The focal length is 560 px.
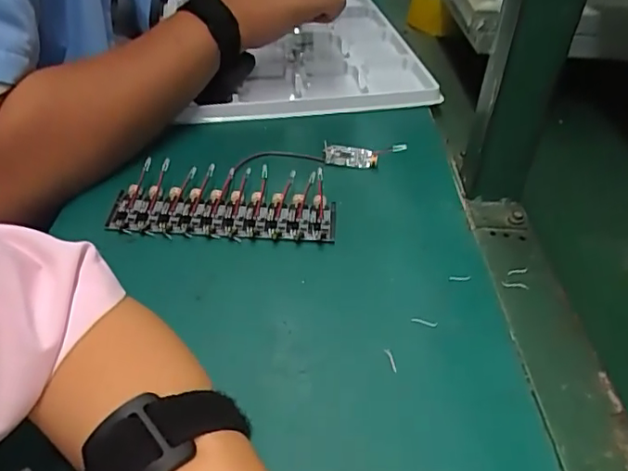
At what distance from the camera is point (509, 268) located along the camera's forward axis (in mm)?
388

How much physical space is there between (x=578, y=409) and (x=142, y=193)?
0.324 metres

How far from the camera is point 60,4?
21.09 inches

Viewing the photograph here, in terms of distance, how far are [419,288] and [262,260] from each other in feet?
0.353

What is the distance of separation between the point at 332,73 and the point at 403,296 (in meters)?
0.327

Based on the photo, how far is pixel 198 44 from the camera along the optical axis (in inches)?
18.69

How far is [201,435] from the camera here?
202mm

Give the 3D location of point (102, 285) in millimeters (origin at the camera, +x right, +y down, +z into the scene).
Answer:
(-95, 22, 252)

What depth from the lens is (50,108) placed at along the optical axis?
0.409 metres

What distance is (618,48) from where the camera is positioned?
1.902 feet

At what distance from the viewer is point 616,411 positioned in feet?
1.003

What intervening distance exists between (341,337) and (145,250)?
152 mm

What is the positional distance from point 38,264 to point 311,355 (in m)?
0.153

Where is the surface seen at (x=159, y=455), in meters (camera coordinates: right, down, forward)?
(-0.054, 0.076, 0.193)

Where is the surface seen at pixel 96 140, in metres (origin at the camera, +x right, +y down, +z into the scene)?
(-0.166, -0.073, 0.426)

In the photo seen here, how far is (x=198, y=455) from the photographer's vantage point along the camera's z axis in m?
0.196

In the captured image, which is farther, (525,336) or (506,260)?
(506,260)

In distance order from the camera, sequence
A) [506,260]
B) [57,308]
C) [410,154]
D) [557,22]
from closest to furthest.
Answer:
[57,308] → [557,22] → [506,260] → [410,154]

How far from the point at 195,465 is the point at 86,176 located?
30.1cm

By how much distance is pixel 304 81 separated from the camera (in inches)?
23.92

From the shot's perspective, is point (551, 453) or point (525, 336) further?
point (525, 336)

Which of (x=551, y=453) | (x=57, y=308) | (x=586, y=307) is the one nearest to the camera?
(x=57, y=308)

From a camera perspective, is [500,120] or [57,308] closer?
[57,308]
